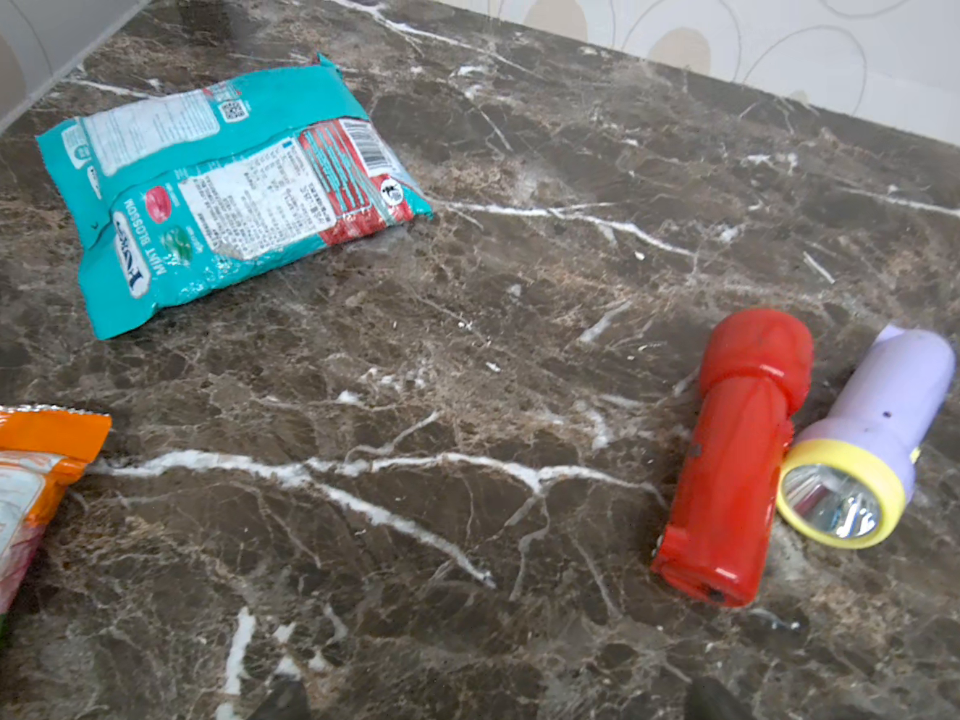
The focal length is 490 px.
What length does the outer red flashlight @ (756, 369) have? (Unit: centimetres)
Around 12.3 centimetres, longest side.
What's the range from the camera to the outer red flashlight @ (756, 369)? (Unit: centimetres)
Roughly 20.9 centimetres.
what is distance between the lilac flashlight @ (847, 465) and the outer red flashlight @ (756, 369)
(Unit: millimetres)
About 49 millimetres.
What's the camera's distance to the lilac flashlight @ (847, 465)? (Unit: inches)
Somewhere near 7.3 inches.
